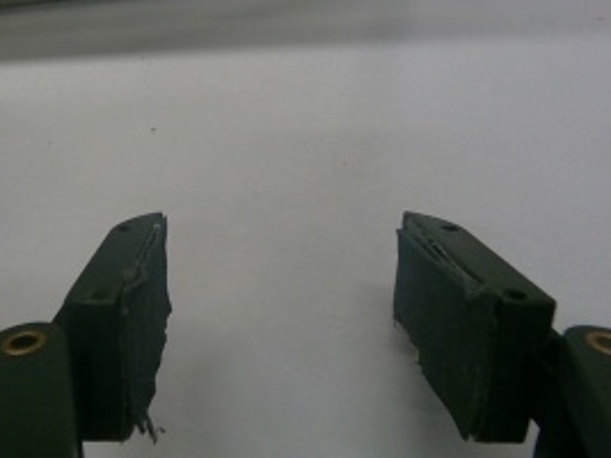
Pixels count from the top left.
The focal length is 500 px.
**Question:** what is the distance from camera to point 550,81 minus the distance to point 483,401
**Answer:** 76 mm.

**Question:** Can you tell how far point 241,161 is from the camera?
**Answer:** 152 mm.

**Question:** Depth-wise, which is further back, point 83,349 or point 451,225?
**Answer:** Point 451,225.

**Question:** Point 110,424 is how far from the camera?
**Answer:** 68 mm.

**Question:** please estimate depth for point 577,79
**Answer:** 149 mm.

